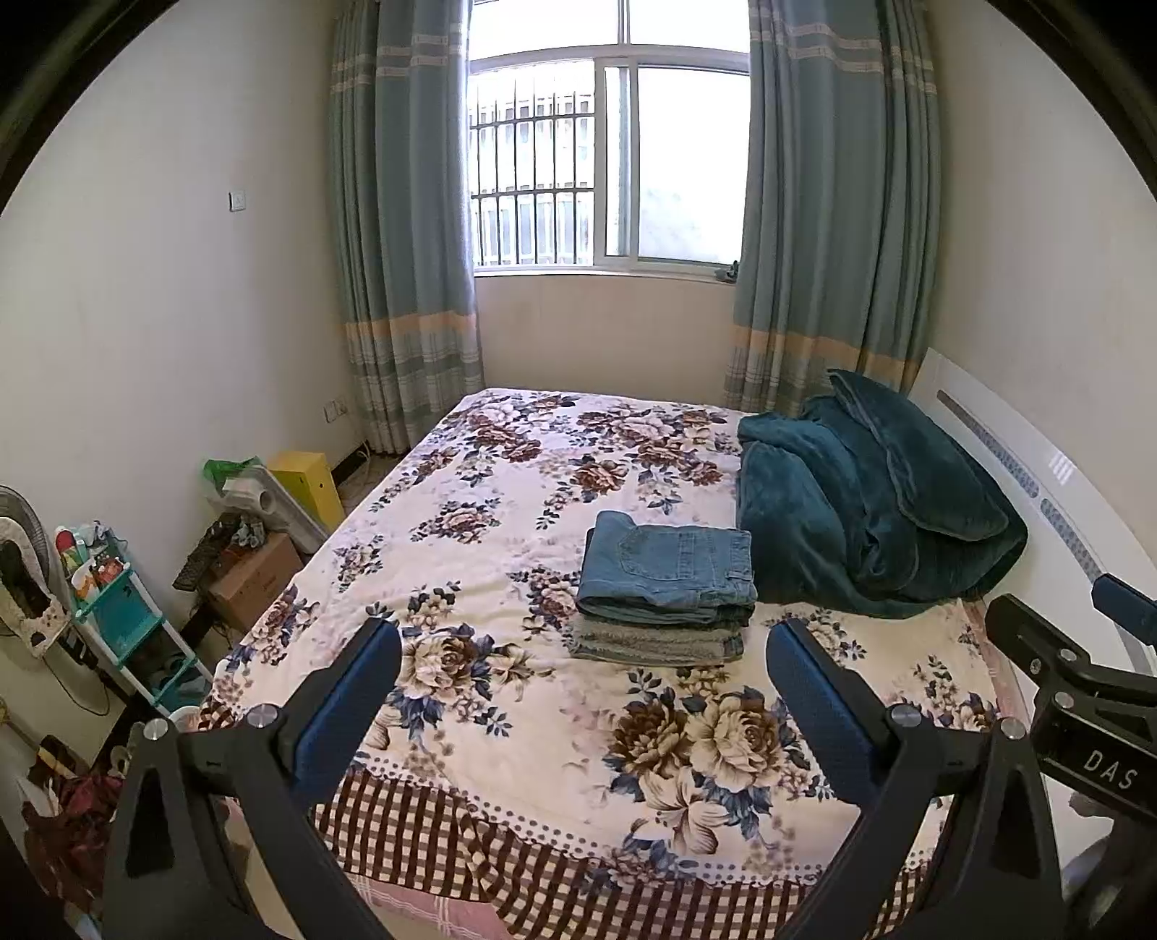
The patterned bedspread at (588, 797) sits 54.5 centimetres from the camera.
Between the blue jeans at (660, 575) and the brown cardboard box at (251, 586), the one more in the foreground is the blue jeans.
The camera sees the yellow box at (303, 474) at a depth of 148.2 centimetres.
